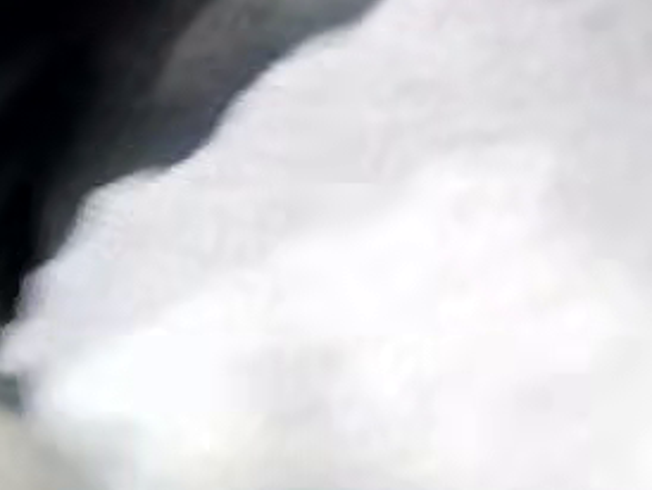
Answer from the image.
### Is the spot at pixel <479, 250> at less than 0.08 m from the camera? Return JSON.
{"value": true}

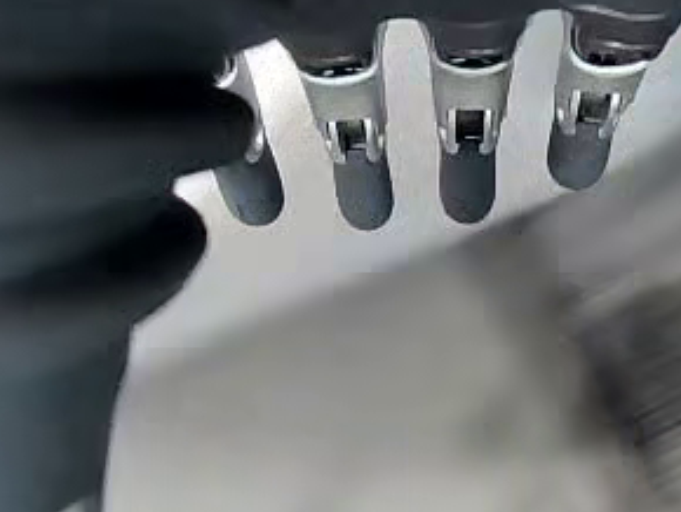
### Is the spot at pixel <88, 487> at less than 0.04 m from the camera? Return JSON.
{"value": false}

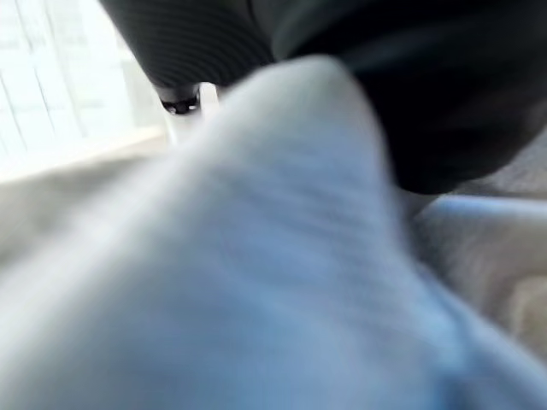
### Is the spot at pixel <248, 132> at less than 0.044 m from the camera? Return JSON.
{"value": false}

